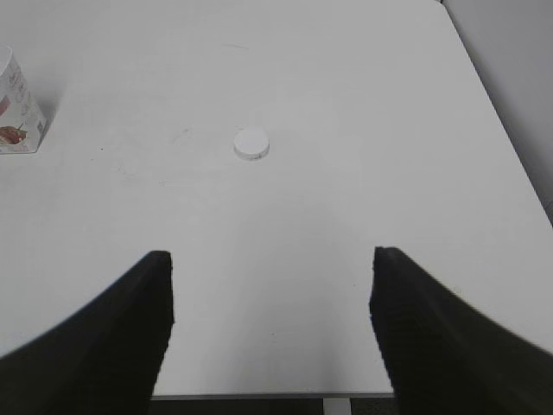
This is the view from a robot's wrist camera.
Question: How far forward is the round white cap seen at x=252, y=140, measured from the fingertips along where the gripper points (mm)? A rough figure will do. Leave out the unit.
Answer: 355

Question: Which side of the fingers is the round white cap seen at x=252, y=140 on, and how far over (mm)? A rough figure will do.
Answer: 18 left

